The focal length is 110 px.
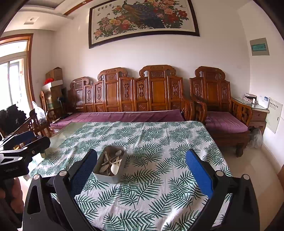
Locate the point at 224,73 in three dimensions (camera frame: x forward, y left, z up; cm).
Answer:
(118.5, -125.3, 69.9)

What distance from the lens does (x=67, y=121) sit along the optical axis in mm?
1403

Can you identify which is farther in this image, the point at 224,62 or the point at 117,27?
the point at 117,27

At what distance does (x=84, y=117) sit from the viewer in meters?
1.525

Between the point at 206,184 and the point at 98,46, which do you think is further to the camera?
the point at 98,46

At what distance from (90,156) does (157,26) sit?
1790mm

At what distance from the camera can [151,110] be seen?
155.4 centimetres

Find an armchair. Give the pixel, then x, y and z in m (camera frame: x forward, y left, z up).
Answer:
(222, 113), at (1.195, -1.101, 0.083)

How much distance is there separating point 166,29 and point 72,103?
209.4 centimetres

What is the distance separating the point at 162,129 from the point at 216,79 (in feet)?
4.082

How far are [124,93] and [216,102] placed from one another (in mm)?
1393

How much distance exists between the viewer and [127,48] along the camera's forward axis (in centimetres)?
140.4

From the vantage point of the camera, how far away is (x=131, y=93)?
1565 mm

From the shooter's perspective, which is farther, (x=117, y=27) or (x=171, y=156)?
(x=117, y=27)

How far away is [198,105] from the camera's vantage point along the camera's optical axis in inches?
39.09

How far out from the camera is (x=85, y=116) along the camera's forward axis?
1.575 m

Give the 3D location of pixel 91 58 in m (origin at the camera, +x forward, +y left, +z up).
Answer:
(1.547, 0.865, 1.067)

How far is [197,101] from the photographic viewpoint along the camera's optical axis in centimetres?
103.7
